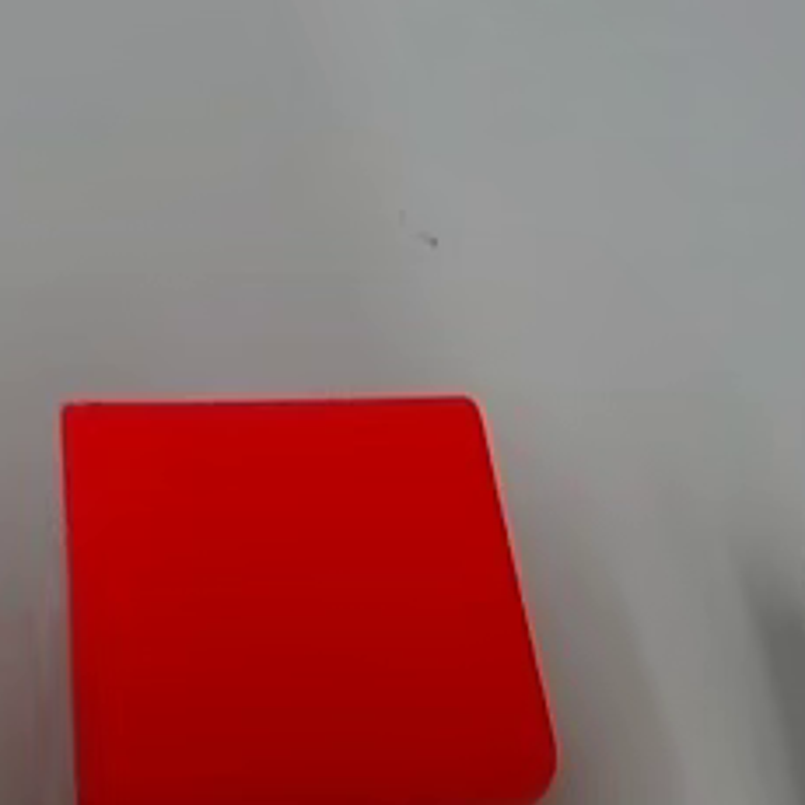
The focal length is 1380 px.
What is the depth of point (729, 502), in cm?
12.6
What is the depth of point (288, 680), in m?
0.09
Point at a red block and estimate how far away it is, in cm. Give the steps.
Position in the image: (306, 698)
Edges: (75, 664), (530, 644)
Size in the image = sqrt((530 - 75)^2 + (664 - 644)^2) = 455 px
True size: about 2.9 cm
Distance from the camera = focal length * true size / size in the image = 1380 * 2.9 / 455 = 8.8 cm
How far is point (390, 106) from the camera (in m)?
0.15
